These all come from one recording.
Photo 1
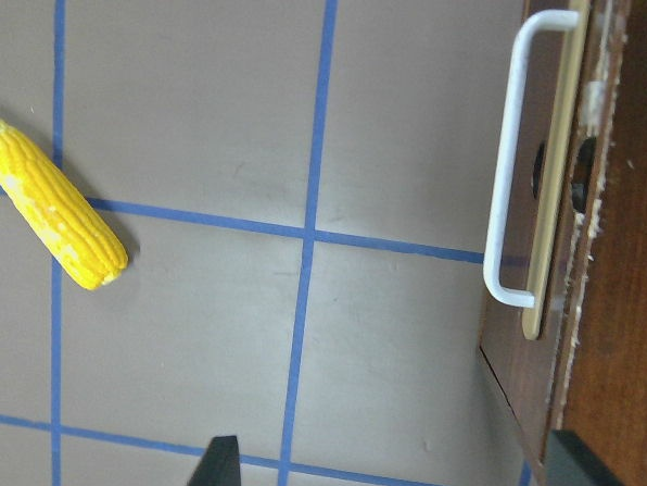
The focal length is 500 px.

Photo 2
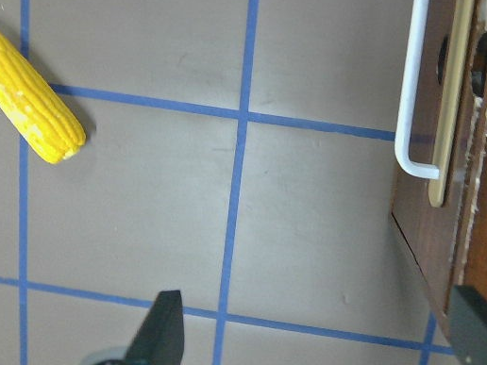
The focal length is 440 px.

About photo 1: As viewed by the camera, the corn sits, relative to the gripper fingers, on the left.
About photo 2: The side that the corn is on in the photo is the left.
